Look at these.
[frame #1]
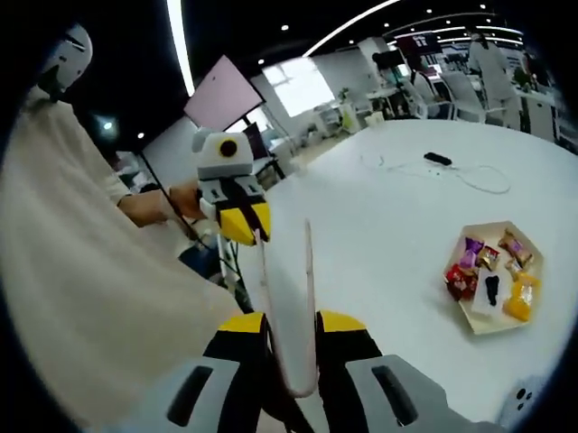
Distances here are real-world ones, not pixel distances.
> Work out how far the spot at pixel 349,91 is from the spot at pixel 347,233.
~399.2 cm
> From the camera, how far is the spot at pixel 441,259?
~25.7 cm
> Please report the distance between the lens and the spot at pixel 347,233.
~44.0 cm
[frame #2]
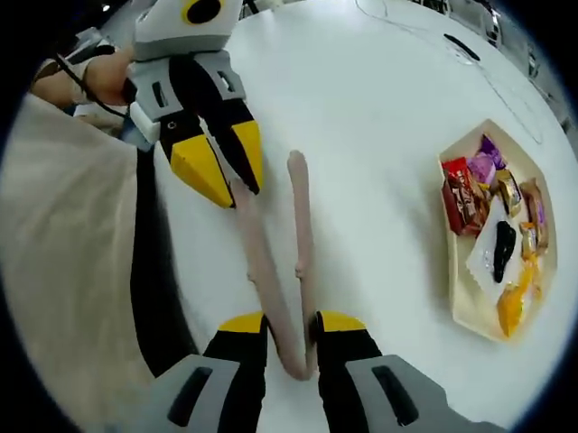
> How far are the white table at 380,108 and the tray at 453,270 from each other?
~16.7 cm
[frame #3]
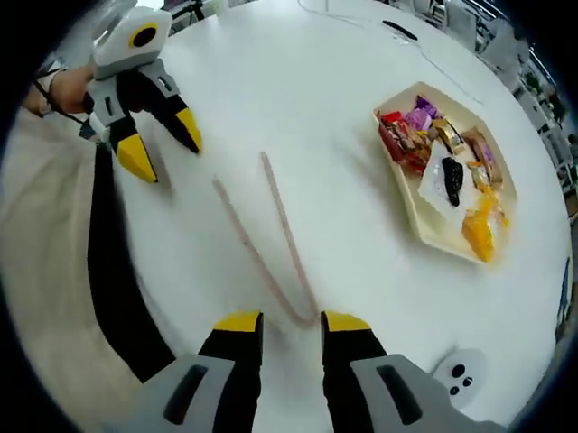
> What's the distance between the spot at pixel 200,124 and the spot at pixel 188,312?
~20.5 cm
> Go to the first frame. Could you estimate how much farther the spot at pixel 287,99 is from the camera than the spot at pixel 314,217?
~378.8 cm
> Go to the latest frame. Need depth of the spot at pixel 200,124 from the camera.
~18.6 cm
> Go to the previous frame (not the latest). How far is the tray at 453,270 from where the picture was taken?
~8.8 cm
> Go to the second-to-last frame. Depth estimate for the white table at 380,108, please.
~15.8 cm
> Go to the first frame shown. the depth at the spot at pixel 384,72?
~263.9 cm
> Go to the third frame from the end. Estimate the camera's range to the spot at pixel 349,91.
~313.4 cm
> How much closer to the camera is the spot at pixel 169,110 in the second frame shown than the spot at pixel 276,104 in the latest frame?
10.0 cm
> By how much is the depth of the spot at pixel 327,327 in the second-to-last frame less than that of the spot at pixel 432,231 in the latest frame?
4.2 cm
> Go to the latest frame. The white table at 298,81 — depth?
~18.8 cm
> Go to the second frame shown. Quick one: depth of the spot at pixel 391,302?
~12.1 cm
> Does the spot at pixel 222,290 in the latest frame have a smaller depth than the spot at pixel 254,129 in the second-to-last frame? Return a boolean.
False
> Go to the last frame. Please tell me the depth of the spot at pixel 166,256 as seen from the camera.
~15.7 cm
